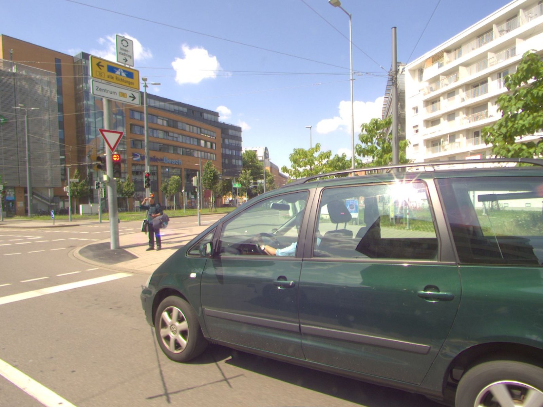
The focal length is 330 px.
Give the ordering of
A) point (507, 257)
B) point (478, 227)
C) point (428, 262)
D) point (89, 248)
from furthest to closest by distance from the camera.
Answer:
point (89, 248)
point (428, 262)
point (507, 257)
point (478, 227)

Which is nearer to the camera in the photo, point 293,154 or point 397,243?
point 397,243

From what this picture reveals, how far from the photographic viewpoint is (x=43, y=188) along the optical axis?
60388 mm

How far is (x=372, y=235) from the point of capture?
315cm

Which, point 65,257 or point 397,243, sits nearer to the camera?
point 397,243

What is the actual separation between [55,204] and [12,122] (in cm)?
1442

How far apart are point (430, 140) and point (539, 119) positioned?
136 ft

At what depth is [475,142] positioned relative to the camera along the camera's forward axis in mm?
38692

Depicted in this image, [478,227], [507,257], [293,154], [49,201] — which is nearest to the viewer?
[478,227]

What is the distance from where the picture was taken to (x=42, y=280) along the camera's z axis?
724 cm

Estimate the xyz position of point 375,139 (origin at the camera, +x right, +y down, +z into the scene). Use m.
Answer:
(6.26, -3.65, 19.63)

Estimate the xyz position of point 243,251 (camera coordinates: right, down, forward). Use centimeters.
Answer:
(-26, 43, 314)

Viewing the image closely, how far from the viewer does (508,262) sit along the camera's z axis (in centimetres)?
286

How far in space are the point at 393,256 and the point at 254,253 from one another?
1.56 metres

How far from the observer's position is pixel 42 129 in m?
60.5

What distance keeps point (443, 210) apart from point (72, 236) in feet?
61.1

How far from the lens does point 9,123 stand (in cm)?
6019

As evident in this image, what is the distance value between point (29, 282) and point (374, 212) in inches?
279

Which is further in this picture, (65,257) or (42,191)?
(42,191)

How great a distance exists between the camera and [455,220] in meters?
1.94

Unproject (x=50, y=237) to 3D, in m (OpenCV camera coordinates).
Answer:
(-10.23, 1.55, 16.22)

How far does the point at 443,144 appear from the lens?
145ft

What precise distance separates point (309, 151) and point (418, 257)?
85.3 ft
